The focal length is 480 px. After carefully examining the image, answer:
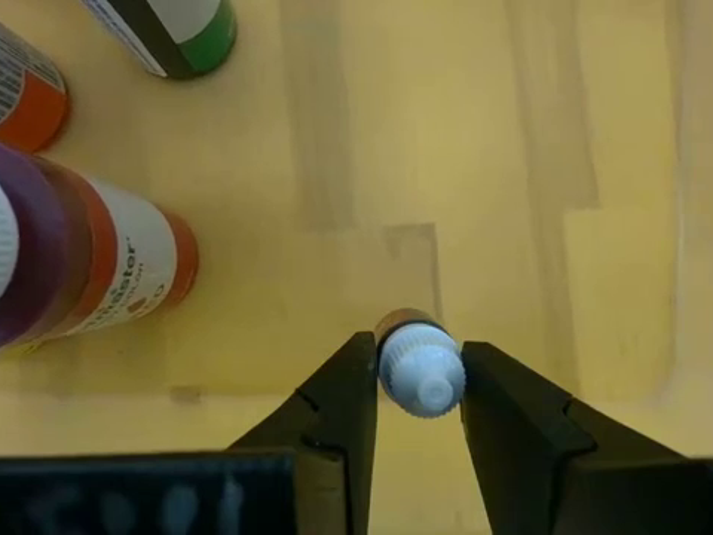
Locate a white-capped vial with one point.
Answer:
[418, 369]

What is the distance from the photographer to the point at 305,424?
0.065m

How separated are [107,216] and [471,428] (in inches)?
3.24

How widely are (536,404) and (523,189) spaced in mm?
102

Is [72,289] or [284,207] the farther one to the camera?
[284,207]

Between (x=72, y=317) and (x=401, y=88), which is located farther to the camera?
(x=401, y=88)

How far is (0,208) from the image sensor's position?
0.067m

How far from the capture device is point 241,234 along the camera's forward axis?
0.153 metres

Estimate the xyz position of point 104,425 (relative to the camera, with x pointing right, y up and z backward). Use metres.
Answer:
(-0.077, -0.049, -0.150)

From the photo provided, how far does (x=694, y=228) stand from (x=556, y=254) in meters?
0.051

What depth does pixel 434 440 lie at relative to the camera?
0.505 ft

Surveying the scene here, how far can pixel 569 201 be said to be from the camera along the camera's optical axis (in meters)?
0.158

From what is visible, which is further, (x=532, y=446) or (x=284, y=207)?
(x=284, y=207)

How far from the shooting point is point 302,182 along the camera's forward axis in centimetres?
15.4

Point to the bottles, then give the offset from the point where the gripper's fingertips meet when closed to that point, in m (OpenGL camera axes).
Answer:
[42,268], offset (-0.064, 0.020, 0.033)

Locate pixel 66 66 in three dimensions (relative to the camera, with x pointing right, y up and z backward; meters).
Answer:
(-0.090, 0.062, -0.153)

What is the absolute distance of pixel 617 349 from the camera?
0.157 metres

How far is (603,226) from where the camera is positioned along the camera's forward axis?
0.158 meters
